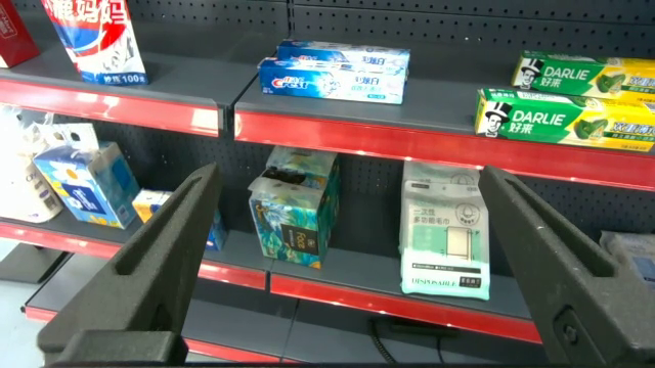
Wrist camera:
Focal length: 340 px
<question>What is the depth value of the surface at [50, 87]?</question>
<answer>0.485 m</answer>
<question>what is the distance from camera to the surface at [419, 351] minus the distance to the surface at [124, 225]</question>
<answer>0.179 m</answer>
<question>depth of the surface at [274, 255]</question>
<answer>0.714 m</answer>
<question>which is nearer, the surface at [268, 104] or the surface at [352, 41]</question>
<answer>the surface at [268, 104]</answer>
<question>Please compute the straight-line distance between the surface at [274, 255] and the surface at [50, 87].</question>
<answer>0.469 m</answer>
<question>How far is the surface at [35, 23] from where the picture was taken?</question>
<answer>0.675 m</answer>
